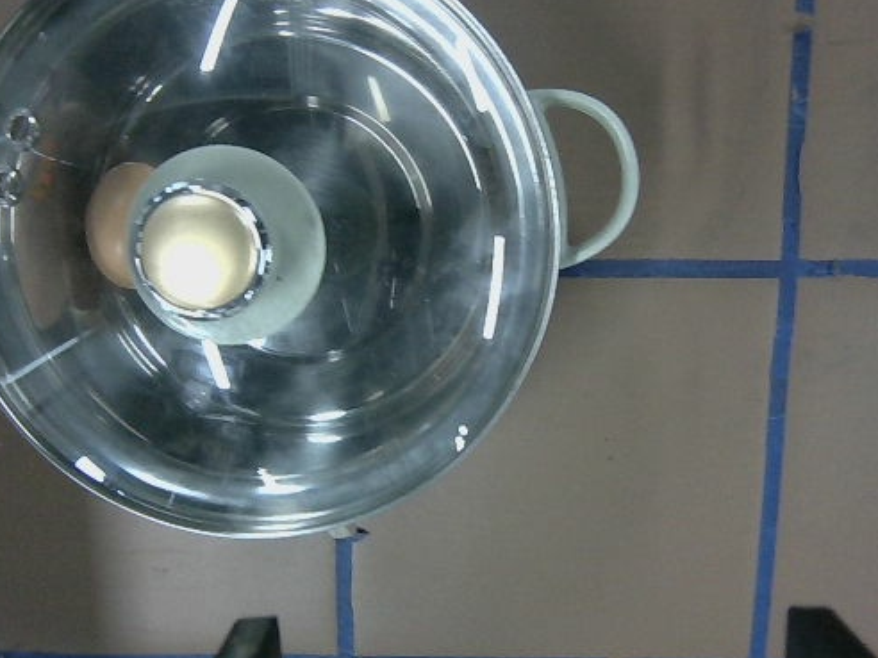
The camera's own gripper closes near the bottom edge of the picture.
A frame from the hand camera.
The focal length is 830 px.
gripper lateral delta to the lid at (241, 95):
4.8 in left
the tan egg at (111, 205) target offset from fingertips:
6.9 in left, 3.6 in up and 9.1 in forward
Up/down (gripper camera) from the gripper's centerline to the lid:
up
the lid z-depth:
15.8 in
